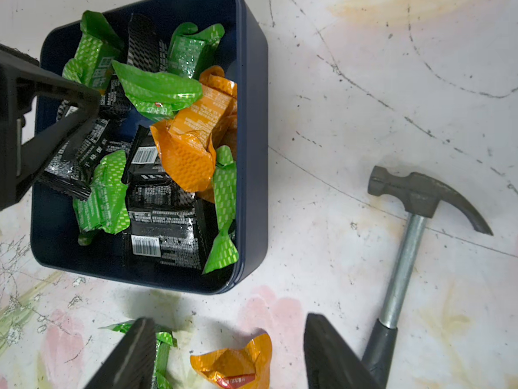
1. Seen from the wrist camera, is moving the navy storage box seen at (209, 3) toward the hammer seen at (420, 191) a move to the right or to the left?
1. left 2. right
2. right
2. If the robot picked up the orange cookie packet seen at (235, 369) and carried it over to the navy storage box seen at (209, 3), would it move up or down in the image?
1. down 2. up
2. up
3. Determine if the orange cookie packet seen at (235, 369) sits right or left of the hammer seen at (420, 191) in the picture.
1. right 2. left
2. left
